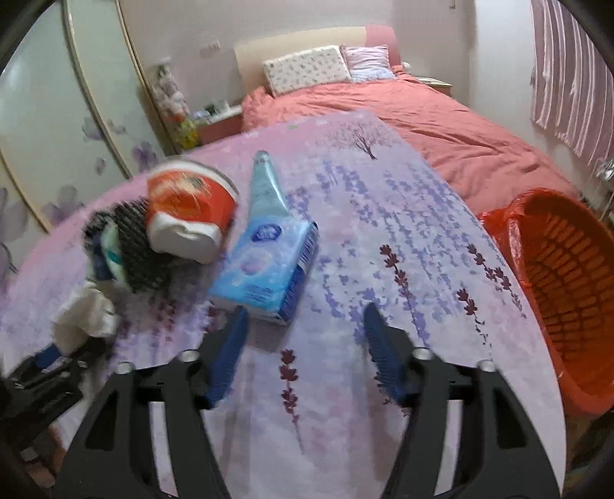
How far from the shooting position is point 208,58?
1440mm

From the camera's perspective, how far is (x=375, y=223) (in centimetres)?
17.9

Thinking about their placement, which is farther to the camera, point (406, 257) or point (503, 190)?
point (503, 190)

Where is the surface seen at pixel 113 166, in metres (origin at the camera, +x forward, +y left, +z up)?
(1.105, 1.281, 0.555)

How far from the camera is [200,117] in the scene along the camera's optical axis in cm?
163.2

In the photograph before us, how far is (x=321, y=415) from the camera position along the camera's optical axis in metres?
0.100

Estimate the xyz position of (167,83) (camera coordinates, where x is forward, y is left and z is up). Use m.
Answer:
(1.367, 1.167, 1.404)

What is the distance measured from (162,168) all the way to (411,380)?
224 mm

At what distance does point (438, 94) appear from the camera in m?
1.219

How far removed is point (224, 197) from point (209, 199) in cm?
2.2

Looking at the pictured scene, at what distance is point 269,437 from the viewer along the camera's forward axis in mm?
95

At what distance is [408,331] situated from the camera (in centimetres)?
12.1

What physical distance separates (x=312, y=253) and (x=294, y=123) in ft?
0.963

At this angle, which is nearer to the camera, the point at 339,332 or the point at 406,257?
the point at 339,332

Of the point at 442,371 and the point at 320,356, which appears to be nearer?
the point at 442,371

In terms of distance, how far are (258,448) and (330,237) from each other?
150 millimetres

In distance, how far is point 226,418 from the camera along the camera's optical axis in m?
0.104

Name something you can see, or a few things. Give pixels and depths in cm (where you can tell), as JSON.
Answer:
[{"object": "blue wipes packet", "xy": [265, 265], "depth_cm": 14.3}, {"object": "coral bed", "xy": [441, 127], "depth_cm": 85.7}, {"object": "orange-and-white crushed paper cup", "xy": [188, 215], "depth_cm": 15.5}, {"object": "orange plastic basket", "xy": [568, 292]}]
